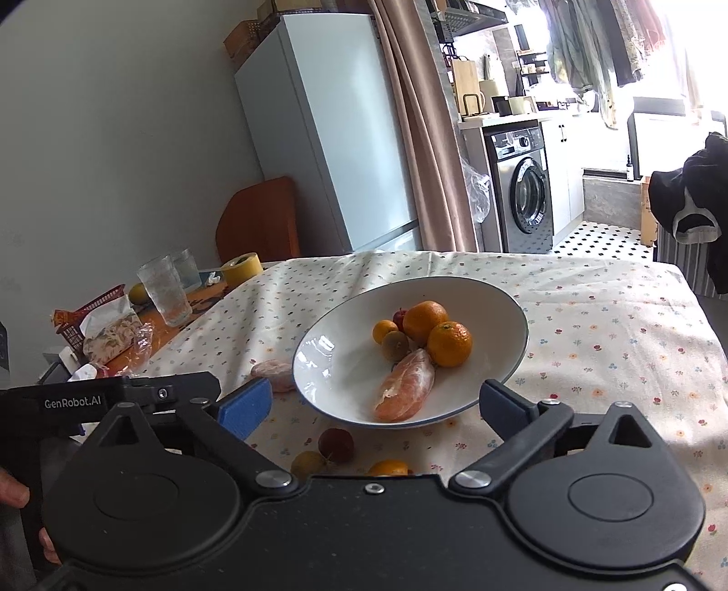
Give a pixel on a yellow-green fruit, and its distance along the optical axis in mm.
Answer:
(307, 463), 210 mm

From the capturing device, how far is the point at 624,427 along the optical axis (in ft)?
0.23

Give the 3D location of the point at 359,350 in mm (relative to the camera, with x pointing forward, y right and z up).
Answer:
(336, -15, -51)

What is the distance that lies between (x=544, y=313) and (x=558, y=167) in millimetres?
2082

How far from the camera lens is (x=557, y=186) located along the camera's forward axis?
190.8 centimetres

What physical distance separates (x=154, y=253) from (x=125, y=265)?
14.1 centimetres

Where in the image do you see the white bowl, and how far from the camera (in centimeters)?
(328, 364), 31.2 centimeters

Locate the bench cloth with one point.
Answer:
(592,337)

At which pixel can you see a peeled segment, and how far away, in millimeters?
(405, 387), 246 millimeters

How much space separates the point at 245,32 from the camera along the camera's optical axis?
953mm

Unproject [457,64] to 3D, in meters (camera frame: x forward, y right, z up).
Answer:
(1.322, 0.408, 1.142)

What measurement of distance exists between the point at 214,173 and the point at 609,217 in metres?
2.64

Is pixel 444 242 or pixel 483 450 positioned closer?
pixel 483 450

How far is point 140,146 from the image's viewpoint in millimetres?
1027

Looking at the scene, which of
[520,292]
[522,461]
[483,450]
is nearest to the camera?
[522,461]

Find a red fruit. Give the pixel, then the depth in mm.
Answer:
(337, 444), 223 mm

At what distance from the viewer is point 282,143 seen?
113.6cm

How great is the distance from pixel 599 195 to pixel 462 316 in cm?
255.6

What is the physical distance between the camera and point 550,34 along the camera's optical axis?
129.0 cm

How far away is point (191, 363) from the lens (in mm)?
406

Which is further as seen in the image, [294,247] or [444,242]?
[444,242]

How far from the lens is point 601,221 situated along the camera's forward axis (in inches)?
85.88

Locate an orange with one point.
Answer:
[388,468]
